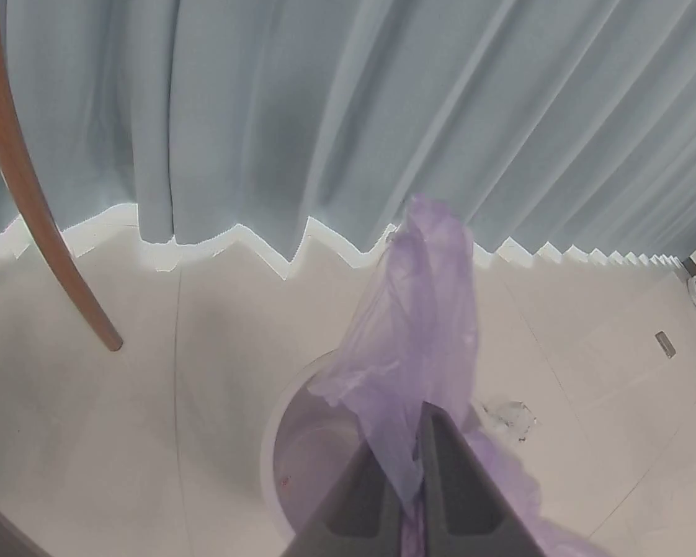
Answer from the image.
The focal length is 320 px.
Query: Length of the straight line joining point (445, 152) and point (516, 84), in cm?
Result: About 20.2 centimeters.
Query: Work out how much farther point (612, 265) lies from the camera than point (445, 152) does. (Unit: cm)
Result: About 53.8 centimeters.
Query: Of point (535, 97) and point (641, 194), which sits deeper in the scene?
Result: Point (641, 194).
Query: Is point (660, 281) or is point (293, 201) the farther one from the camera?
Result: Point (660, 281).
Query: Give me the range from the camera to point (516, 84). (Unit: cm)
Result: About 46.7 centimeters.
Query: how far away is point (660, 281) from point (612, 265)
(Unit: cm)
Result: About 56.7 centimeters.
